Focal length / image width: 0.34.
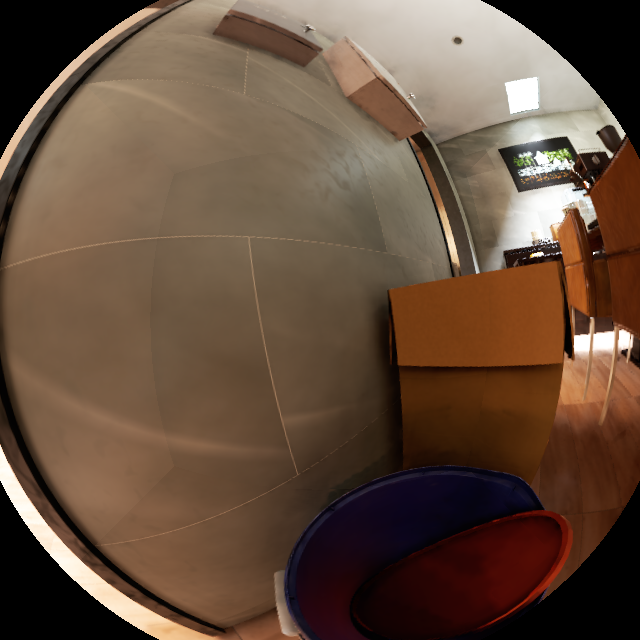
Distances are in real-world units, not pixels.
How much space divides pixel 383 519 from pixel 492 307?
1.165 ft

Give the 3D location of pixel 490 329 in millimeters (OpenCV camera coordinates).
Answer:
(213, 12, 211)

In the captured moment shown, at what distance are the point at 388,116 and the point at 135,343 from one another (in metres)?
0.96

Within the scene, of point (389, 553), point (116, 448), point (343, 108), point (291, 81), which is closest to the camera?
point (116, 448)

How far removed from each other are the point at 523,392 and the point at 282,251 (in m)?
0.36

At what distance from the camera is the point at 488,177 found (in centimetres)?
154.0

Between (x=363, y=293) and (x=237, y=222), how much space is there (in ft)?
0.73

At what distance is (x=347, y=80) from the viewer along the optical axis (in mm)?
403

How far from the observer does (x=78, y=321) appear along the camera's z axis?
99 millimetres

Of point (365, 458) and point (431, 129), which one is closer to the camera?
point (365, 458)

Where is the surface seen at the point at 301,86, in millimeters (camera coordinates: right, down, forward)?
(-45, -570, 302)

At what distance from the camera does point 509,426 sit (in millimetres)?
194

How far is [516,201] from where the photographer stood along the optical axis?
4.549 feet

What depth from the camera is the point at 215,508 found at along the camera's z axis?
15.4 centimetres

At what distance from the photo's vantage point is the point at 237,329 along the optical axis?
20.5 cm

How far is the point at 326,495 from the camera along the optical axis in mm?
258

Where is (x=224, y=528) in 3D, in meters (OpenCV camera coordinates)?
(-0.113, 0.248, 0.152)

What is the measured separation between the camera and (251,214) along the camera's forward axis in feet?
0.73

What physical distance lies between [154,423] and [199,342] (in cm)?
9.0

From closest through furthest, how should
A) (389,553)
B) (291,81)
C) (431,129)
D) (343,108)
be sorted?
1. (389,553)
2. (291,81)
3. (343,108)
4. (431,129)

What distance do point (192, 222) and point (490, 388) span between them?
41.1cm

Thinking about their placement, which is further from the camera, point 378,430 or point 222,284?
point 378,430

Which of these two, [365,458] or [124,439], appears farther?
[365,458]
